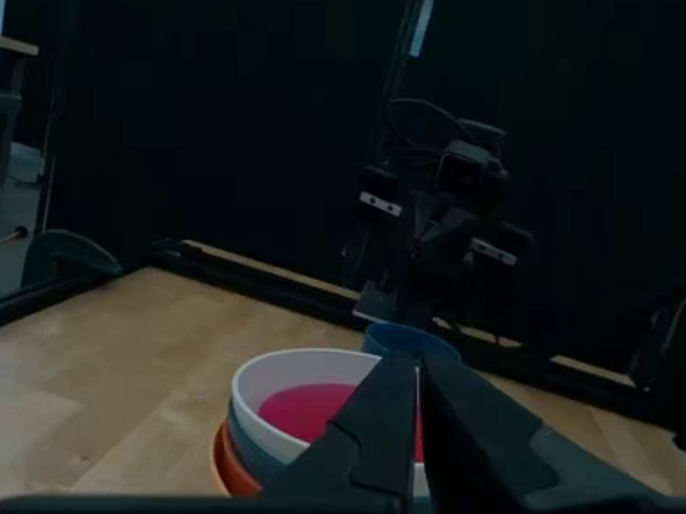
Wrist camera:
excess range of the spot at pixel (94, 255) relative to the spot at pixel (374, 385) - 604 mm
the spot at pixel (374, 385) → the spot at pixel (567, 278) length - 998 mm
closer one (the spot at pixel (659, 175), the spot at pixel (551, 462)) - the spot at pixel (551, 462)
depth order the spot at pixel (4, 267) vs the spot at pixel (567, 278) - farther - the spot at pixel (4, 267)
